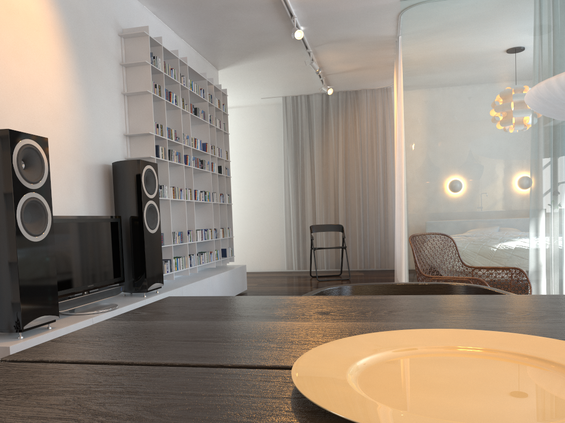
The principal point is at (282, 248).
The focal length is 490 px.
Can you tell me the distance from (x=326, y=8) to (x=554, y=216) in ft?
9.06

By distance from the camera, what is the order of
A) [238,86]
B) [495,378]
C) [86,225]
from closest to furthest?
1. [495,378]
2. [86,225]
3. [238,86]

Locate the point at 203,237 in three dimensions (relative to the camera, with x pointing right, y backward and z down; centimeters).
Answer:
(-81, -500, -11)

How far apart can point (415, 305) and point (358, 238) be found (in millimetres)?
6606

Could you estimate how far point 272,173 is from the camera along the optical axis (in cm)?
808

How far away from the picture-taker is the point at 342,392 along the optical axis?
1.51ft

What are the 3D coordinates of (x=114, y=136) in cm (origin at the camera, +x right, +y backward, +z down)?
(-130, -378, -86)

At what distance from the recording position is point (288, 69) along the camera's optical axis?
6254 millimetres

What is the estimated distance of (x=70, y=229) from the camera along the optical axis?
292 cm

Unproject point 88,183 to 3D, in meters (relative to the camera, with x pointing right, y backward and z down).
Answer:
(-1.36, -3.42, -0.46)

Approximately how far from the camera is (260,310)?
0.96 metres

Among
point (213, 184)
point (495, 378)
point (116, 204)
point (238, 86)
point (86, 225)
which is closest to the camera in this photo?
point (495, 378)

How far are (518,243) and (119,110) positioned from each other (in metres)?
3.56

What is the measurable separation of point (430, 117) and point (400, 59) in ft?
3.89

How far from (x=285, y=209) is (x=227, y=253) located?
7.31ft

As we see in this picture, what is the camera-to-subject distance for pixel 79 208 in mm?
3317

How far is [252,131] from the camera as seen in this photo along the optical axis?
8108 millimetres

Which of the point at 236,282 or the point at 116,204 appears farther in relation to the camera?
the point at 236,282

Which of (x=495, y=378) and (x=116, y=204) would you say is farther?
(x=116, y=204)

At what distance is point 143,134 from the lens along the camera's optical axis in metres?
3.90

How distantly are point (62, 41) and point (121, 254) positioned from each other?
145 cm

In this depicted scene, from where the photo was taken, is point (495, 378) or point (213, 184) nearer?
point (495, 378)

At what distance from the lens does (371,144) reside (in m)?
7.42
